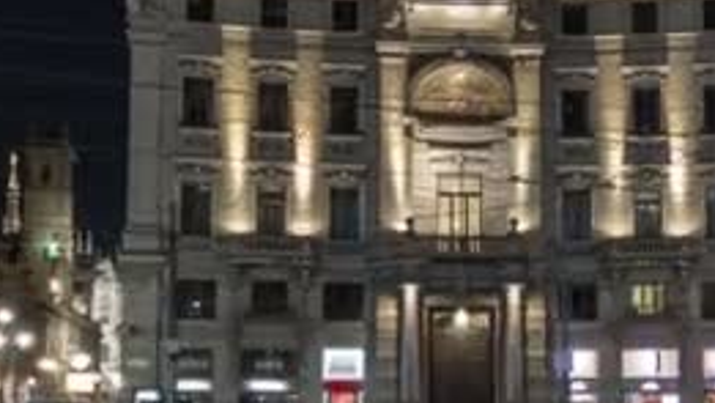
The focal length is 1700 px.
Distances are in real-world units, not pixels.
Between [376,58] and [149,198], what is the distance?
10114mm

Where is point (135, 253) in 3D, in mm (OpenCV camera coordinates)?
(-8221, 1922, 63875)

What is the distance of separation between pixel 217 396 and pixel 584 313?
1410 centimetres

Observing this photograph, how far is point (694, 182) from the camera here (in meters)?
64.5

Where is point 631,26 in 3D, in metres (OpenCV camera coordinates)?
(10.68, -6.84, 65.66)

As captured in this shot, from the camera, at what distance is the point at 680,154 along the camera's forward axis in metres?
64.6

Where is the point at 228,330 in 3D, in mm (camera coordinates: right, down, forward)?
(-4789, 4801, 64092)

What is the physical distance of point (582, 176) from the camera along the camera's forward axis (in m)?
65.0

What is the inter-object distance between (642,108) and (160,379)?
21.0m

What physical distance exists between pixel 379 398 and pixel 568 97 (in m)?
13.8

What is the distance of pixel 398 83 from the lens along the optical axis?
212ft

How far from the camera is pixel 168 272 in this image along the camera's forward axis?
6164 centimetres

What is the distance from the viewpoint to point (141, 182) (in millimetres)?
64762

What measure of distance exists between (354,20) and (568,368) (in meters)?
15.8

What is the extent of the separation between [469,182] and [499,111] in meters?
2.95

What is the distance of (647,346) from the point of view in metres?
63.6

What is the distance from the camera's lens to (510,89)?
2541 inches

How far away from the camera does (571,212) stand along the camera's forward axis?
6528 centimetres
